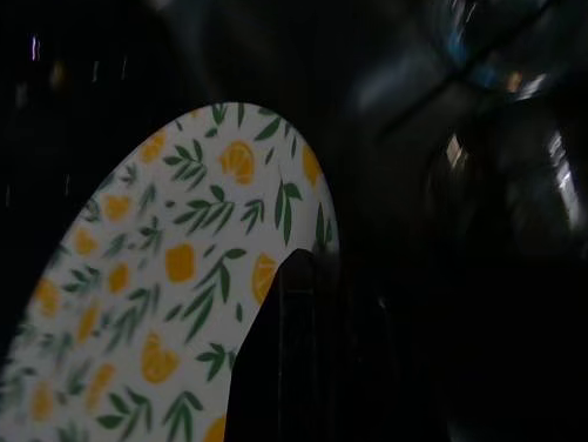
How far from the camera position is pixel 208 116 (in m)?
0.183

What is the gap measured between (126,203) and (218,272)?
0.245 feet

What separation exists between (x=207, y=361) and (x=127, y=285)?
0.066 metres

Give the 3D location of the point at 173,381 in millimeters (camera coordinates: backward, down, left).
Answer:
(-159, 54, 40)

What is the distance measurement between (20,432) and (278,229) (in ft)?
0.496

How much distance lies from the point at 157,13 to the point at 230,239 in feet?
0.783

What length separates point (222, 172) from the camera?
0.176 metres

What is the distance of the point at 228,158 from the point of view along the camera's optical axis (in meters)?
0.174

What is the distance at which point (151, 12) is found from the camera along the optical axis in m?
0.325

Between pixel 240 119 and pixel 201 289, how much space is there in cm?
6.2

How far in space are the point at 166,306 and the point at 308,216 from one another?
0.083 meters

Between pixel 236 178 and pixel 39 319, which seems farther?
pixel 39 319

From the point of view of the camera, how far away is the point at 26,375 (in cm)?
20.9

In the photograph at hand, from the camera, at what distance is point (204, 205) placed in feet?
0.594

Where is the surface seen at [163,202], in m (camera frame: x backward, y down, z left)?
(-0.199, -0.008, 0.055)

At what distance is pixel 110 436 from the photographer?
0.556 ft

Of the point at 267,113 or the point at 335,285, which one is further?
the point at 267,113

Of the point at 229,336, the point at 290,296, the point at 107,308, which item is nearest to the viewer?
the point at 290,296

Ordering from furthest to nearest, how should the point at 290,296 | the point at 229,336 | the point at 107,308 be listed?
1. the point at 107,308
2. the point at 229,336
3. the point at 290,296

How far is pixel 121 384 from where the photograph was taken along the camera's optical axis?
0.575 ft

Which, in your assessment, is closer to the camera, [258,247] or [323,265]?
[323,265]

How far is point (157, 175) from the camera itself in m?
0.203

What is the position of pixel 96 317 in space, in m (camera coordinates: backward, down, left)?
(-0.203, 0.041, 0.085)
